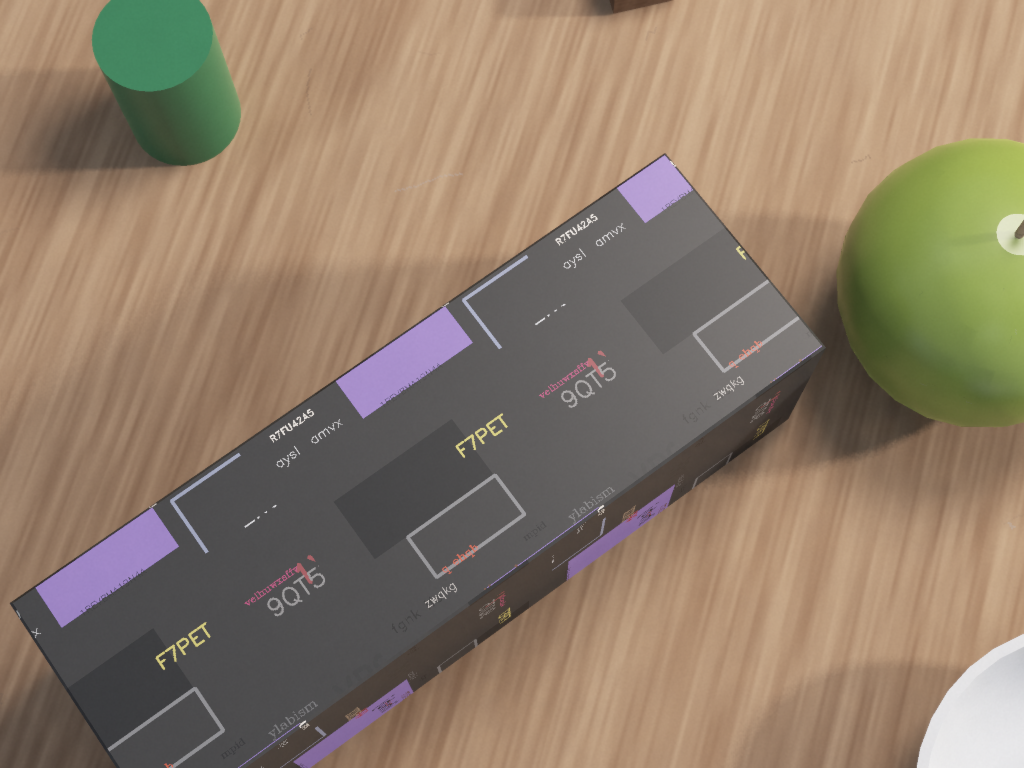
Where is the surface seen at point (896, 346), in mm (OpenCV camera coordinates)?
(104, -10, 471)

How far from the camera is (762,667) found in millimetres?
499

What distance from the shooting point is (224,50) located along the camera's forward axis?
1.828ft

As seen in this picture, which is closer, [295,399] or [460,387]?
[460,387]

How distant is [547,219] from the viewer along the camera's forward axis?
0.539 m

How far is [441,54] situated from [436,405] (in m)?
0.154

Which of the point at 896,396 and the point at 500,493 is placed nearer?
the point at 500,493

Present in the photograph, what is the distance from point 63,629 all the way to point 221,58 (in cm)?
17.9

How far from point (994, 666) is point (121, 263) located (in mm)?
282

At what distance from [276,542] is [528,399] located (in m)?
0.074

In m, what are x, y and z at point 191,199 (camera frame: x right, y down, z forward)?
(-0.099, -0.057, 0.542)

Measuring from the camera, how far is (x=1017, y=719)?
0.488m

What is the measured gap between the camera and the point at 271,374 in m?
0.526

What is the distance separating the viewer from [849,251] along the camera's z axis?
48.6cm

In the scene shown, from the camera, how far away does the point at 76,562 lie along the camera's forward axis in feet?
1.438

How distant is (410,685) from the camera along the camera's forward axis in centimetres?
48.3

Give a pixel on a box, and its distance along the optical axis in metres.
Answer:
[428,491], 0.443 metres

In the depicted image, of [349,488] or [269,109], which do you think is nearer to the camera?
[349,488]
